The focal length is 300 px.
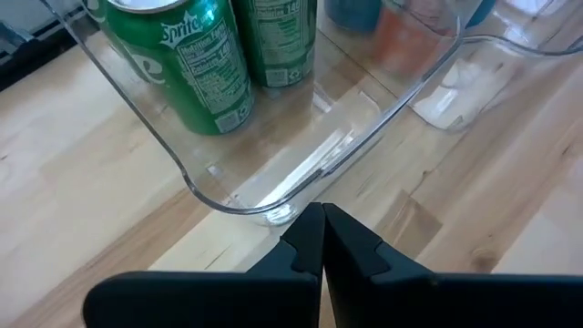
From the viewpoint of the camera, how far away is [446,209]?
0.746 ft

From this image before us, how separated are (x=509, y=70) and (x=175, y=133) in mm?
308

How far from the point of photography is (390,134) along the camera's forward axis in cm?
25.0

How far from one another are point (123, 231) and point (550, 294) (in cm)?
25.5

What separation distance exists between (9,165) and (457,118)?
386 millimetres

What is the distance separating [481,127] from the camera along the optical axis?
0.822ft

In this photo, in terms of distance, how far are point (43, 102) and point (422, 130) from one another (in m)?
0.34

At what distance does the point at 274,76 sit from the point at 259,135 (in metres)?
0.05

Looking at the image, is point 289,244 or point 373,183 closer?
point 289,244

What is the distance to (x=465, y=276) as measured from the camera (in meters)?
0.04

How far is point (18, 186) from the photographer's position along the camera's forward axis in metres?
0.24

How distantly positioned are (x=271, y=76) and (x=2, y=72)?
0.815ft

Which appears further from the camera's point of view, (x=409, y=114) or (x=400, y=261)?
(x=409, y=114)

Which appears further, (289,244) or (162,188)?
(162,188)

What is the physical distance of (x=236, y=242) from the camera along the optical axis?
223 mm

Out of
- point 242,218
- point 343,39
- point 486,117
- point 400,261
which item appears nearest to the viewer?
point 400,261

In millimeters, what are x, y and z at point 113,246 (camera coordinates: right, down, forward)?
(-138, 61, 224)

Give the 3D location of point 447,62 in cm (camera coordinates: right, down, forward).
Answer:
(14.4, -9.8, 27.5)

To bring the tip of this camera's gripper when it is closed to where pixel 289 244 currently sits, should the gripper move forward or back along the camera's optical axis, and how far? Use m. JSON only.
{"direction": "back", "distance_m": 0.038}

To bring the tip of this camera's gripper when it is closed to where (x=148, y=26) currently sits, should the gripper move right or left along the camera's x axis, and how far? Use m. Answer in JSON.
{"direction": "left", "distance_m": 0.080}

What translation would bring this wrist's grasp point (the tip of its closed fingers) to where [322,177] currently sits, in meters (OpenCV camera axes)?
(0.012, -0.011, 0.128)

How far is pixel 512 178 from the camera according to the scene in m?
0.23

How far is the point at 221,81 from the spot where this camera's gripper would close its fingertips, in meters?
0.12

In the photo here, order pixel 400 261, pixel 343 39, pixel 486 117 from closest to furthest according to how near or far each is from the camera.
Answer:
pixel 400 261
pixel 486 117
pixel 343 39

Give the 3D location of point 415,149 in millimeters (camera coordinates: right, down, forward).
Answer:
(101, -14, 245)

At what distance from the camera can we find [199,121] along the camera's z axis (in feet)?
0.73

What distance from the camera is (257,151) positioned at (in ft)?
0.81
